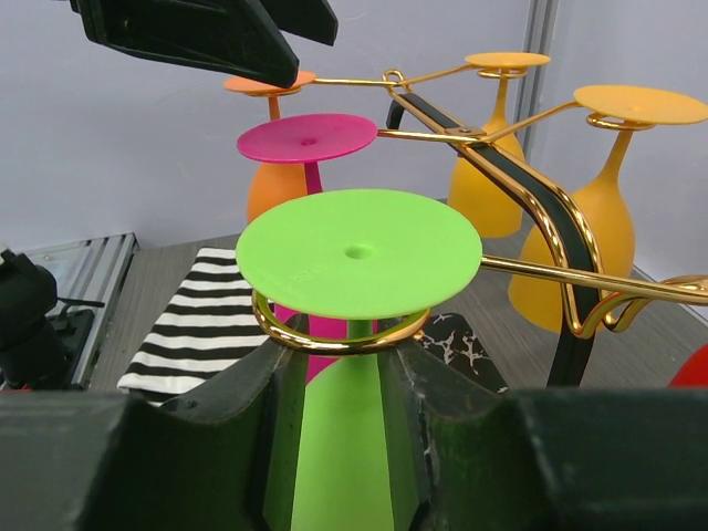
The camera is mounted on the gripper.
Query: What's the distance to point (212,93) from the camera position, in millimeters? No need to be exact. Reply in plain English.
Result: About 662 millimeters from the camera.
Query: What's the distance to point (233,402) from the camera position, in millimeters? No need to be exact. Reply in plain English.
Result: About 73 millimeters from the camera.
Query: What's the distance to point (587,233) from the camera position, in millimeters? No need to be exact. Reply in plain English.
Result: About 178 millimeters from the camera.
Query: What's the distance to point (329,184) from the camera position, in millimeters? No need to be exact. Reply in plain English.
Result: About 779 millimeters from the camera.
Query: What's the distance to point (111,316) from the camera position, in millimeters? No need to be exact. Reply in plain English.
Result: About 592 millimeters from the camera.
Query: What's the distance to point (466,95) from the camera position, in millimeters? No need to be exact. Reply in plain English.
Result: About 737 millimeters from the camera.
